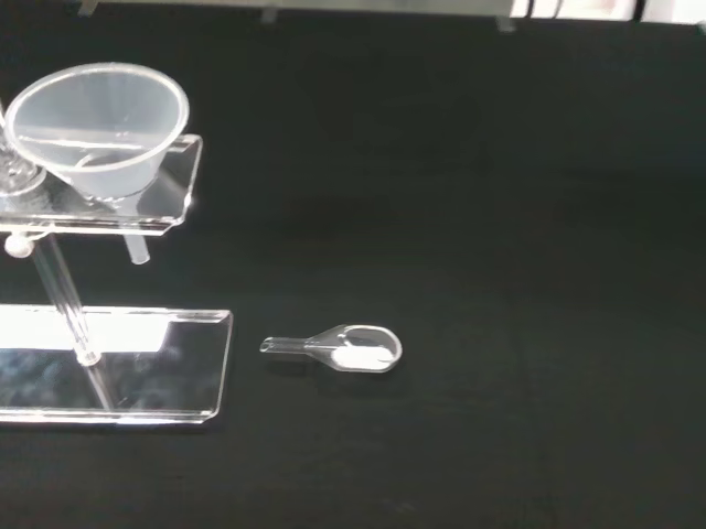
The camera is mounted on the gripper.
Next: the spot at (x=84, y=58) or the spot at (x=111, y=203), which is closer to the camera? The spot at (x=111, y=203)
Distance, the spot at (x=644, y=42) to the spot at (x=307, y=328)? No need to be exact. 25 inches
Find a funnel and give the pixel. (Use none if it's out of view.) (x=98, y=127)
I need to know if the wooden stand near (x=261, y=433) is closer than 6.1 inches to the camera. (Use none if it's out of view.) none
